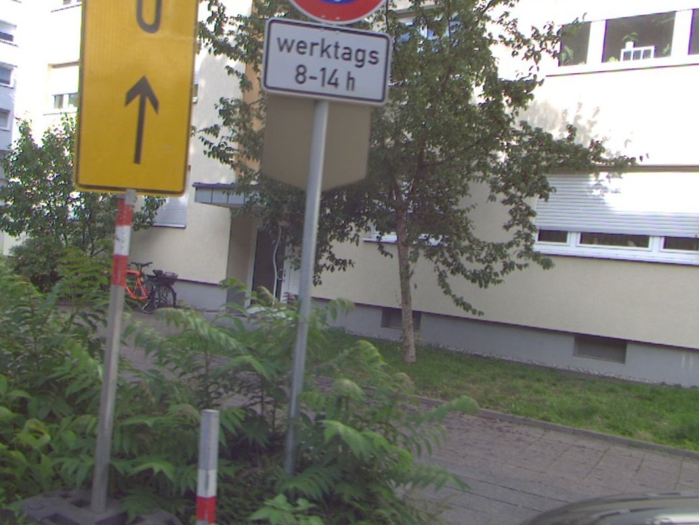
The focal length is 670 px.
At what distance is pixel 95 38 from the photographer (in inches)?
89.2

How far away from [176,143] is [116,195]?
0.31 m

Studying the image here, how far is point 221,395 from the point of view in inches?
264

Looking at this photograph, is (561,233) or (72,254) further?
(72,254)

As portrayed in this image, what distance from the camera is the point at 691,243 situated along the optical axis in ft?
34.0

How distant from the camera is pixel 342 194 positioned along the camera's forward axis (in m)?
3.43

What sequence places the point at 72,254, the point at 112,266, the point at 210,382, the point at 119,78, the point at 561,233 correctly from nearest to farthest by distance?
the point at 119,78
the point at 210,382
the point at 561,233
the point at 72,254
the point at 112,266

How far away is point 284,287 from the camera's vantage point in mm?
14435

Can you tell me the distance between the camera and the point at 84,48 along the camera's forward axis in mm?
2259

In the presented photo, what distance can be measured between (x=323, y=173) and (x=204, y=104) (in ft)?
2.10

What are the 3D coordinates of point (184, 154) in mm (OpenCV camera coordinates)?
(-677, -419, 2705)

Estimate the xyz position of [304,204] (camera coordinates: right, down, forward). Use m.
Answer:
(-0.24, -0.28, 3.42)

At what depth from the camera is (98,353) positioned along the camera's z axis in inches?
335

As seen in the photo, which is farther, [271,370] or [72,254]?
[72,254]

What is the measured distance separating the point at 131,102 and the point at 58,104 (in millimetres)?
18296

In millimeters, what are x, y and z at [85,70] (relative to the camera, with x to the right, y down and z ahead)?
(-912, -633, 2277)

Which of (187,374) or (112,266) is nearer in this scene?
(187,374)

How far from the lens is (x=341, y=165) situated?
310 centimetres

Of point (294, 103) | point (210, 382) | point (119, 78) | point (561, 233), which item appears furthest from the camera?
point (561, 233)

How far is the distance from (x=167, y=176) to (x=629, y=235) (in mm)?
9661

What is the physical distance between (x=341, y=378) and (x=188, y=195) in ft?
18.2

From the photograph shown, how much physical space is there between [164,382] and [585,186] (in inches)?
286

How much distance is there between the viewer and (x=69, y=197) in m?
14.6
